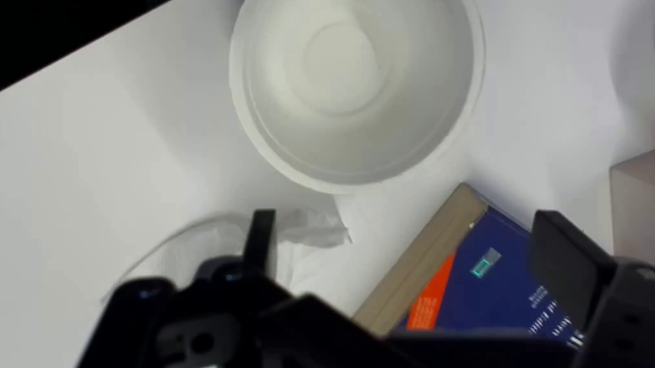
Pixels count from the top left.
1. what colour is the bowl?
White
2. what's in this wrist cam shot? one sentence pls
A round white bowl, a thick book with a blue and orange cover, and some crumpled translucent material sit on a white surface, with black gripper parts in the foreground.
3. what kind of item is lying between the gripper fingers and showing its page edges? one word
Book
4. Need to know the nearer one: the spot at (x=207, y=225) or the spot at (x=282, y=54).
The spot at (x=282, y=54) is closer.
